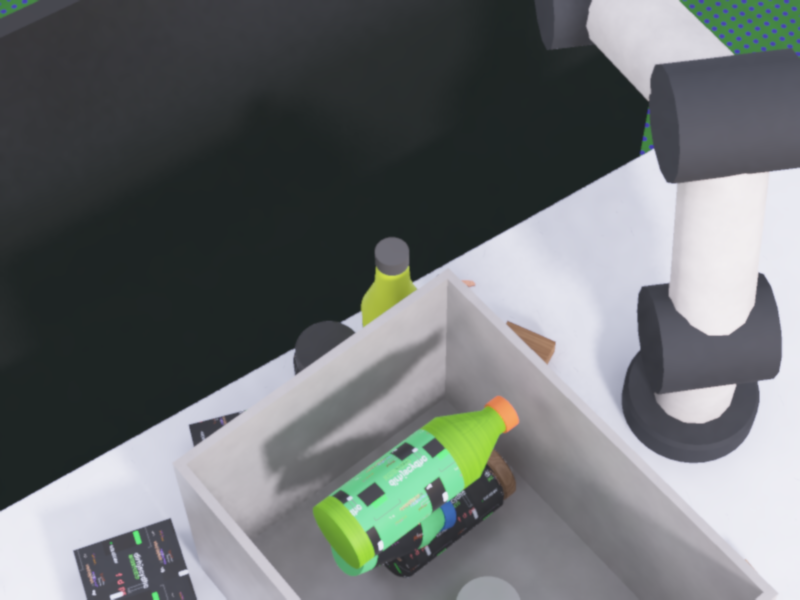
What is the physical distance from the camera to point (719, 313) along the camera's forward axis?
58.14 inches

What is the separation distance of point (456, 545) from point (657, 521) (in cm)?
23.9

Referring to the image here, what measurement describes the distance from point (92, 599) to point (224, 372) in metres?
0.594

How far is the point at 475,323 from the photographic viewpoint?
4.885ft

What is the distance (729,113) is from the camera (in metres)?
1.332

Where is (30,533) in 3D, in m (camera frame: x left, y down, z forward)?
(0.351, 0.222, 1.596)

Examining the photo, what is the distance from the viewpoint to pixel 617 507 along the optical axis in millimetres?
1466

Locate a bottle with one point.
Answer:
[411, 481]

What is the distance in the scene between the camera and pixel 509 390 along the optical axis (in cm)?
151.5

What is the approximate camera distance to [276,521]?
1.595m

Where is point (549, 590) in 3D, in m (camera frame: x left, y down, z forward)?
(-0.138, 0.269, 1.556)

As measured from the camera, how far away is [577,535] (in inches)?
62.41

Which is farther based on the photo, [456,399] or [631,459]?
[456,399]

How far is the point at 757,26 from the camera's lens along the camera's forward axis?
9.219 ft

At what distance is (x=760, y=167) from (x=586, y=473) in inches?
12.27

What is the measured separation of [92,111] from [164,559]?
0.424 meters

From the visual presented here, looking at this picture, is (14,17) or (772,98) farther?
(14,17)

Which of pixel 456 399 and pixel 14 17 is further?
pixel 456 399
